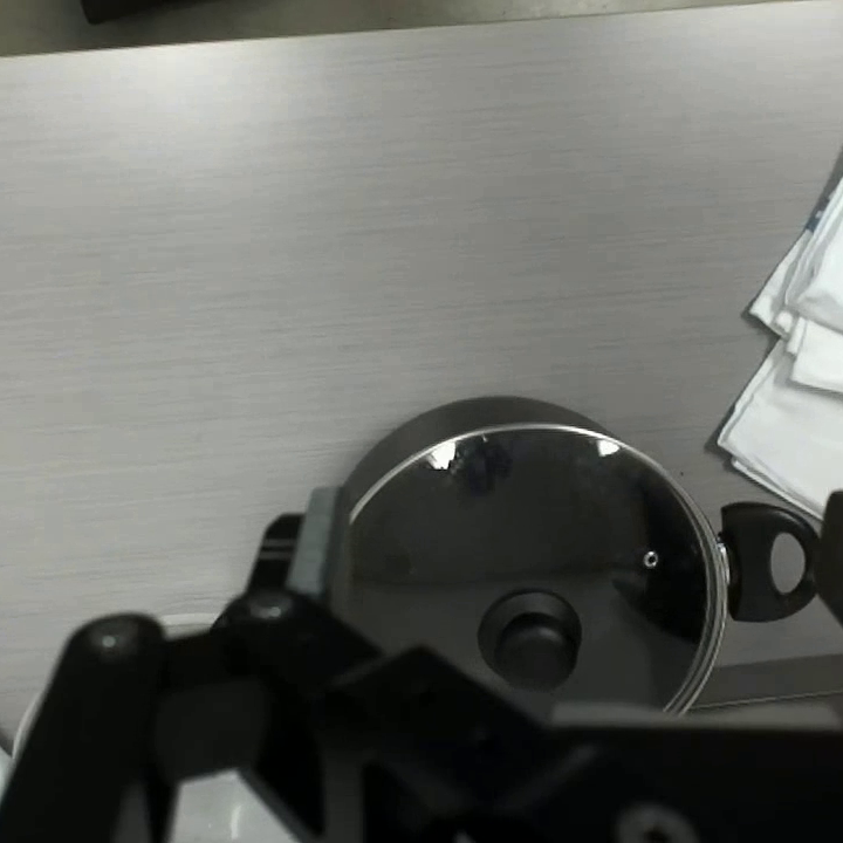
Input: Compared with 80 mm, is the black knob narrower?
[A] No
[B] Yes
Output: B
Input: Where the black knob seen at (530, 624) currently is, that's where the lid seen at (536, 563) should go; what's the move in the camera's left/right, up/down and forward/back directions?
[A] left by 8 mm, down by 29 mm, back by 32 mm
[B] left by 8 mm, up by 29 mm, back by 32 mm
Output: A
